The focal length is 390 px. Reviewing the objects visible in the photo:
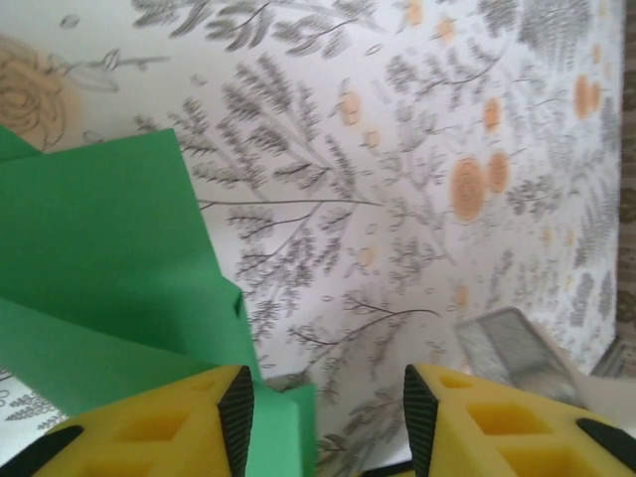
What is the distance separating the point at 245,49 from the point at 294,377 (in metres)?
0.128

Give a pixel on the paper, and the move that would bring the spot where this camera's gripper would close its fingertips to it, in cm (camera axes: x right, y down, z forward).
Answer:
(99, 258), offset (-6.4, -2.9, 1.4)

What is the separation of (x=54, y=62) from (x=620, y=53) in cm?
54.1

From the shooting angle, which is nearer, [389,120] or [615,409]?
[615,409]

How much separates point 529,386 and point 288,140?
0.113m

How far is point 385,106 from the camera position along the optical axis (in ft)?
0.604

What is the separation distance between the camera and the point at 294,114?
0.151m

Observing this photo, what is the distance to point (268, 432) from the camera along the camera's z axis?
5.98 inches

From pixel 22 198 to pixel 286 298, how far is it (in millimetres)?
92

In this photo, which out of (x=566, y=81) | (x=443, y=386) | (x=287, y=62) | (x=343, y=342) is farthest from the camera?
(x=566, y=81)

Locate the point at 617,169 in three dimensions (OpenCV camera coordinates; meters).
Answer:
(0.351, -0.083, 0.454)

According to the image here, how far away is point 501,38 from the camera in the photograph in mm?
251

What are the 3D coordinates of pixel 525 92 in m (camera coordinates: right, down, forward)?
(0.149, -0.107, 0.280)

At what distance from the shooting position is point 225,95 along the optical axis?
132mm

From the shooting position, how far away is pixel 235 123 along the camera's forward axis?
0.135m

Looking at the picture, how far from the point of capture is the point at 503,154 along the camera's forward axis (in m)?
0.264

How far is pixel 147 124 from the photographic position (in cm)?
11.6
